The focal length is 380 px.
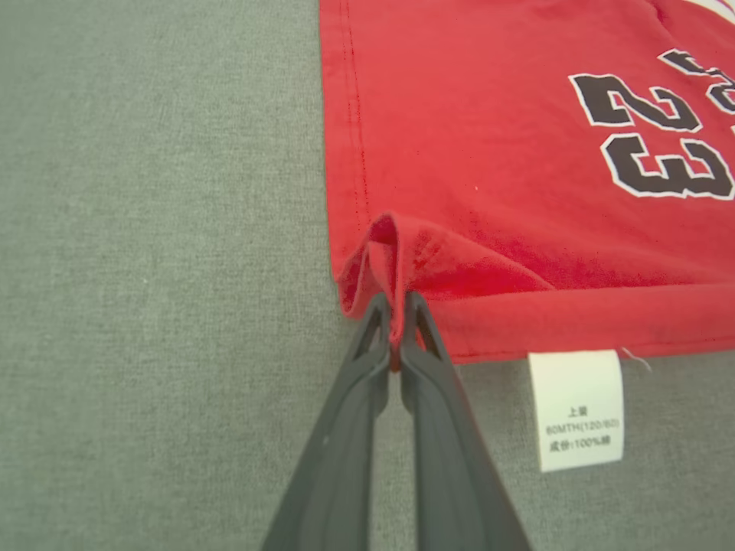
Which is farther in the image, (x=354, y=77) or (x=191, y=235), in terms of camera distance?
(x=354, y=77)

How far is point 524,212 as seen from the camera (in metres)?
0.165

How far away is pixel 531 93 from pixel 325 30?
121 millimetres

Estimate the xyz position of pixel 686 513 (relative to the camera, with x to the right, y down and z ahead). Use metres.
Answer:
(0.121, 0.091, 0.131)

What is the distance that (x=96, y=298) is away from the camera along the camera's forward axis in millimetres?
142

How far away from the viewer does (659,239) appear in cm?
16.6

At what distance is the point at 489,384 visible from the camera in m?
0.139

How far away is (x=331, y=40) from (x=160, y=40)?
0.092m

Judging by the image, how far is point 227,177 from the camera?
16.2 centimetres

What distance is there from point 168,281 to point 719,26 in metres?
0.412

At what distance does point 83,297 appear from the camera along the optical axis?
0.142 m

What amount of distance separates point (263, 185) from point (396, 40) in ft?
0.402

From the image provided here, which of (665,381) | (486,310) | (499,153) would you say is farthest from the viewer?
(499,153)

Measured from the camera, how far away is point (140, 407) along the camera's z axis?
131 mm

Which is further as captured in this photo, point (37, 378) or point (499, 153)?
point (499, 153)

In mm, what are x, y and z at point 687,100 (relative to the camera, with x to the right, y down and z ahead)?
(196, -107, 208)

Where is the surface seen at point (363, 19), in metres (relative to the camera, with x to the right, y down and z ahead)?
(-0.003, -0.151, 0.213)

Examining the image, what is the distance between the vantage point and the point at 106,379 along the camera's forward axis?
0.133 metres

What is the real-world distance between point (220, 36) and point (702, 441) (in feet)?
0.984

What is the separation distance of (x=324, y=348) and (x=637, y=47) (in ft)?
0.912

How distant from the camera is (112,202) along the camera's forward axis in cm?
15.6

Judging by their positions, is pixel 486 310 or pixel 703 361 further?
pixel 703 361

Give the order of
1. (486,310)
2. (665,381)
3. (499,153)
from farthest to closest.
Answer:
(499,153), (665,381), (486,310)
